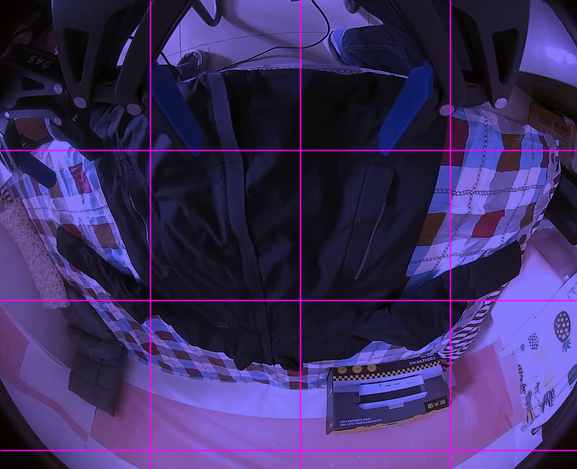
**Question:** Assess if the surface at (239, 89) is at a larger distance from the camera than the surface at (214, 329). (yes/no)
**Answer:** no

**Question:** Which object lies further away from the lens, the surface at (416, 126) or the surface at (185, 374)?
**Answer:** the surface at (185, 374)

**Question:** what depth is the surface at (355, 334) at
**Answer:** ~0.421 m

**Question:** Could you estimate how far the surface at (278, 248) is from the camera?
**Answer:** ~0.304 m

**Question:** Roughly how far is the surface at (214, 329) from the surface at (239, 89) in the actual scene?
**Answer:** ~0.512 m

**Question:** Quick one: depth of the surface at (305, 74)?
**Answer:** ~0.171 m

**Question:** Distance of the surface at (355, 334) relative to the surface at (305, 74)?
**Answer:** ~0.469 m

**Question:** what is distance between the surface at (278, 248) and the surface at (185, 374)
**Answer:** ~0.924 m

